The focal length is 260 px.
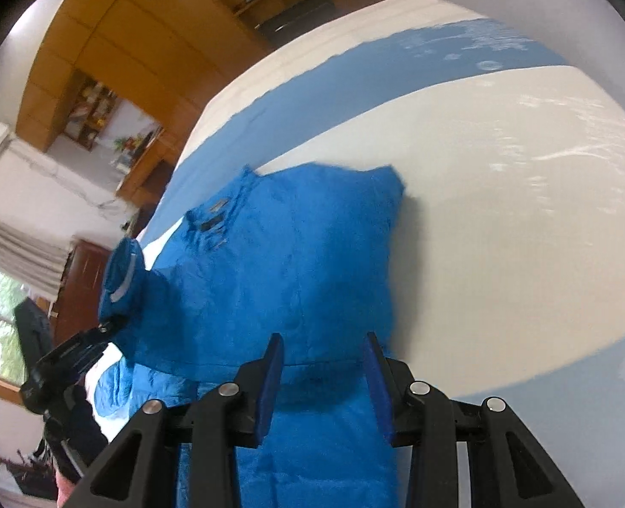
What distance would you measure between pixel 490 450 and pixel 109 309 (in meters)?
0.341

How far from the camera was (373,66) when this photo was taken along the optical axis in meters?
0.361

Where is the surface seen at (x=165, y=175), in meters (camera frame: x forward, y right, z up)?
(2.302, -1.498, 0.816)

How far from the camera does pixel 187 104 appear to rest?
5.626 ft

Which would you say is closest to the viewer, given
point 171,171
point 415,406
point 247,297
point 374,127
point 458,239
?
point 415,406

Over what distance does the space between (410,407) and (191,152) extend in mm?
821

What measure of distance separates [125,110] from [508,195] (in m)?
3.240

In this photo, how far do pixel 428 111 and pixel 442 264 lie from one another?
0.193 meters

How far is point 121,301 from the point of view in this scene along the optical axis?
242 mm

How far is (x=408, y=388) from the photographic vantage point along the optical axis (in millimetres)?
72

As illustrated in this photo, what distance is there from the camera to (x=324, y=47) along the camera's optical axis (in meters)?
0.530

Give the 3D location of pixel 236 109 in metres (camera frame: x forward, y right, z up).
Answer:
(0.628, -0.211, 0.401)

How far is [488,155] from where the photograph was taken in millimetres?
194

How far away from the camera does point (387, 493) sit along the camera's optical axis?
114 mm

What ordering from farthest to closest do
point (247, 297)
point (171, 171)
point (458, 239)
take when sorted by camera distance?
point (171, 171) > point (247, 297) > point (458, 239)

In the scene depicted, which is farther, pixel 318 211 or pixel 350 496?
pixel 318 211

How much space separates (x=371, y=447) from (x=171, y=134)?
2.508 m

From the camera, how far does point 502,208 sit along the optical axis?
0.560 feet

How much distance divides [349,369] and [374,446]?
60mm

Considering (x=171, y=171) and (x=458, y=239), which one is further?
(x=171, y=171)

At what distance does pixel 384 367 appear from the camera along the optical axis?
8.7 cm

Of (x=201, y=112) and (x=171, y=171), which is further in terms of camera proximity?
(x=171, y=171)

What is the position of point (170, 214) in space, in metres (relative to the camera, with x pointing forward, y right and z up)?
(0.551, -0.332, 0.098)
